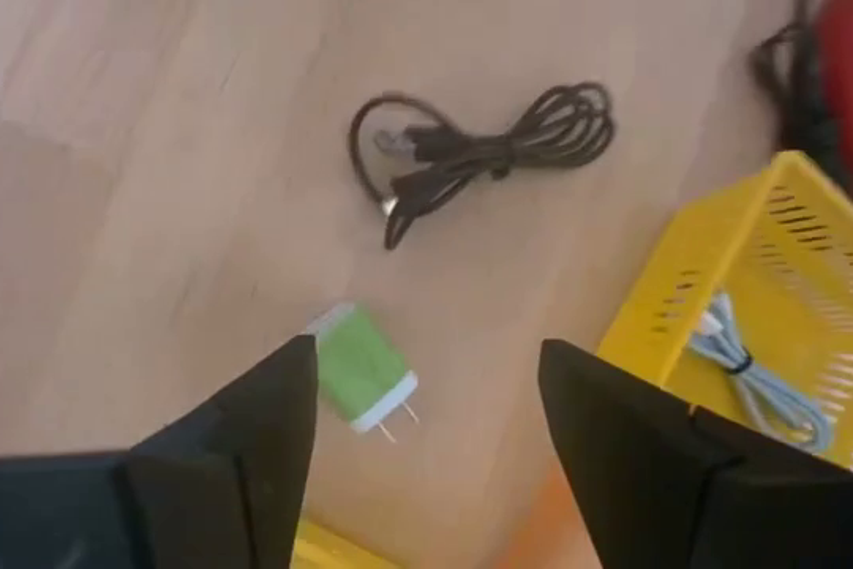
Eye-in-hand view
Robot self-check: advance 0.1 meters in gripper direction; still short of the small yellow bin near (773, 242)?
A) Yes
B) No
A)
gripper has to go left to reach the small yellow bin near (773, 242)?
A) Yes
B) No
B)
